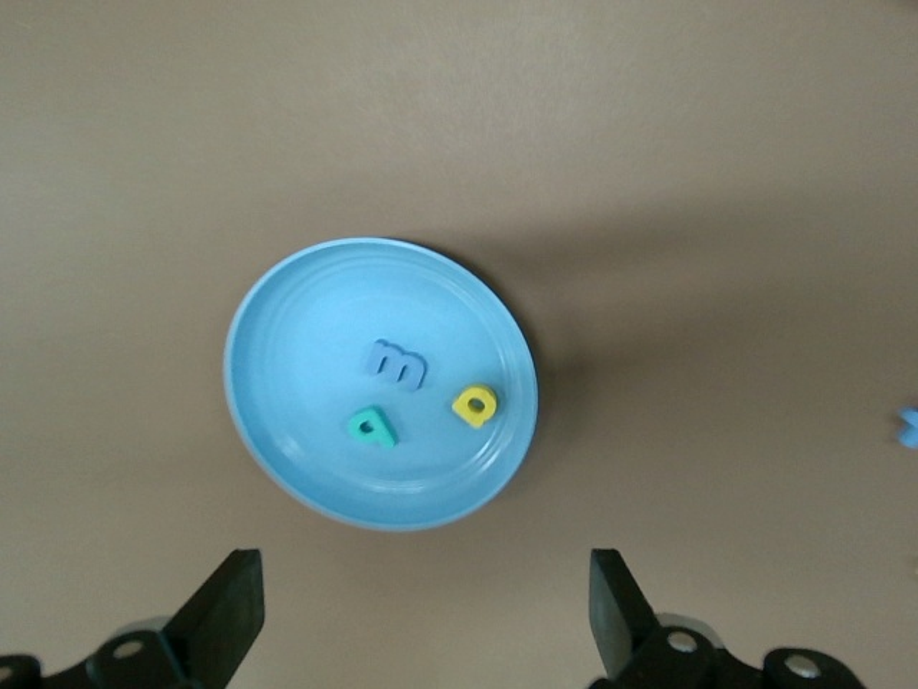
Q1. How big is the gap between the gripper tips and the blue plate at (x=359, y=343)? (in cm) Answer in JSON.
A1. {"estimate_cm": 21.0}

